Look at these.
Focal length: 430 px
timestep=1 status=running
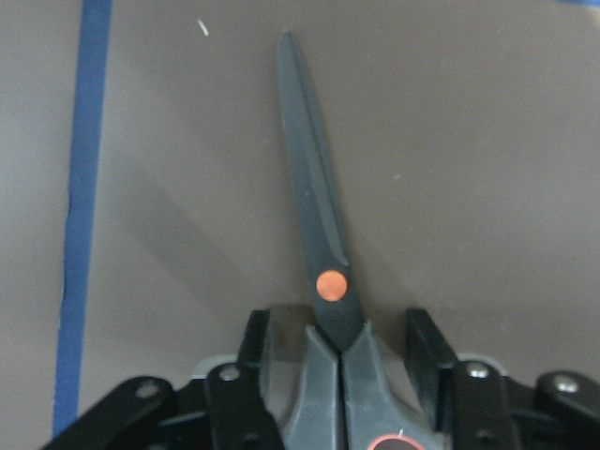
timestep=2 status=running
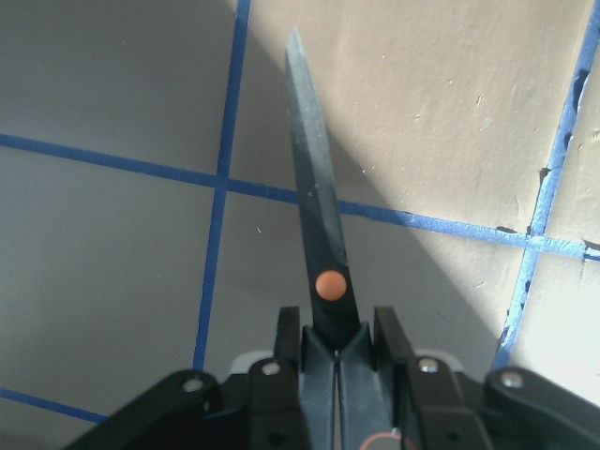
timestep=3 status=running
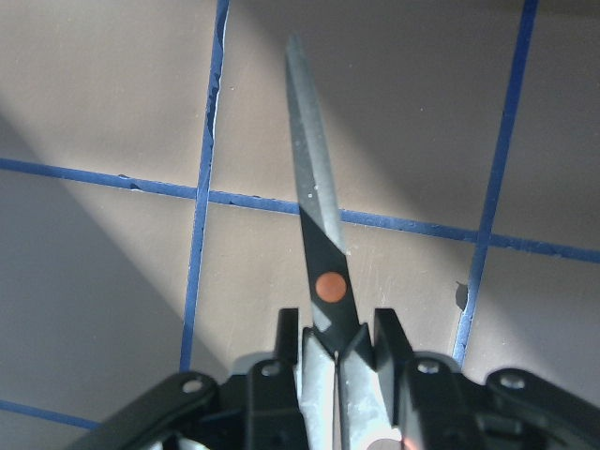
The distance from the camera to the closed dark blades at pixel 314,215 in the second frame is 0.148 m.
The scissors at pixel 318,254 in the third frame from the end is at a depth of 0.144 m.
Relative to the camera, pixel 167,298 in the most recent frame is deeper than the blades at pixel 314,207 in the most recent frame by 0.244 m.
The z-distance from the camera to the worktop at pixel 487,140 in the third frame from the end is 0.141 m.
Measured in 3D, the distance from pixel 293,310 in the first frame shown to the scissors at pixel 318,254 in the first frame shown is 0.025 m.
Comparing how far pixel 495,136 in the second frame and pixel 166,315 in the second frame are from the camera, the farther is pixel 166,315 in the second frame.
